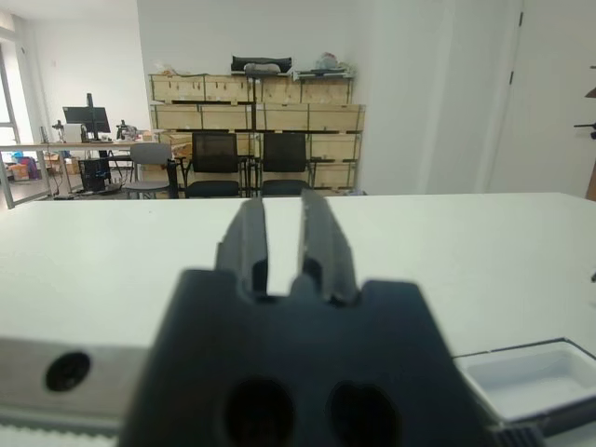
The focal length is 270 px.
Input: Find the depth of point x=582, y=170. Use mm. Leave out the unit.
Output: 1781
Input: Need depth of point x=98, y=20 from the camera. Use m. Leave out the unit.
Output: 3.320
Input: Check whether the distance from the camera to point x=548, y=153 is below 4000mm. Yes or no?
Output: Yes.
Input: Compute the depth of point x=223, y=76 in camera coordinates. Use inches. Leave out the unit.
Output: 119.0
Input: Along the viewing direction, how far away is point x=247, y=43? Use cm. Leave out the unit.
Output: 298.4
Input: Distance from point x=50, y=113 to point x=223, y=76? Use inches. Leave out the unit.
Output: 100.2
